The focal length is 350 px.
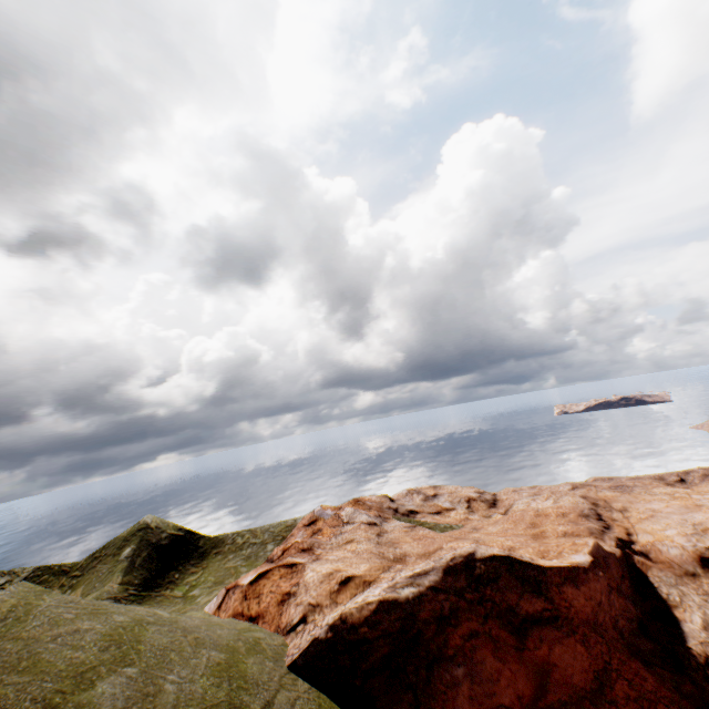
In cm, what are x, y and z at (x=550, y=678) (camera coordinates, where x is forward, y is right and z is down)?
(1532, 845, 1400)

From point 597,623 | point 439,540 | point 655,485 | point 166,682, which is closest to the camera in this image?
point 166,682

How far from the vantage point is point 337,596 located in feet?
52.6

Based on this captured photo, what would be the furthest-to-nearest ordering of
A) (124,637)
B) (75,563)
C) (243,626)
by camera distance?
(75,563) → (243,626) → (124,637)

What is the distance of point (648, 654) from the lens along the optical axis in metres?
18.1

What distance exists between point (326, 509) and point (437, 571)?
1415cm

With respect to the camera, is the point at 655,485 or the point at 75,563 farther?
the point at 655,485

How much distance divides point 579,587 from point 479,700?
769cm

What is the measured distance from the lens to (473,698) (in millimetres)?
13742

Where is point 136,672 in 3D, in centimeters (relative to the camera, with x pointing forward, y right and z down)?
(1003, -616, 901)

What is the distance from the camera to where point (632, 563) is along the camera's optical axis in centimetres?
2552

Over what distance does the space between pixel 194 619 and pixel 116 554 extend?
18.0 metres

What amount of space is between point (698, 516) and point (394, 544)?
29932 millimetres

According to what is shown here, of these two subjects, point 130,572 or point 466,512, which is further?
point 466,512

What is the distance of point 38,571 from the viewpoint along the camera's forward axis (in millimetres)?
28422

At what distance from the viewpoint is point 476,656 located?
577 inches

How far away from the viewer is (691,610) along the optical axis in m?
21.5

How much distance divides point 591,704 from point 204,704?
16.0 m

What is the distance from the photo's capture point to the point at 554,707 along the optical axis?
48.7 feet

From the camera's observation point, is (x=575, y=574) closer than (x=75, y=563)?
Yes

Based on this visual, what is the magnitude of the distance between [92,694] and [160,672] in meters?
1.83

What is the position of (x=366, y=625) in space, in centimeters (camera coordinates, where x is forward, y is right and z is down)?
(1415, 46, 1081)

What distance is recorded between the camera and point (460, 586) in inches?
643
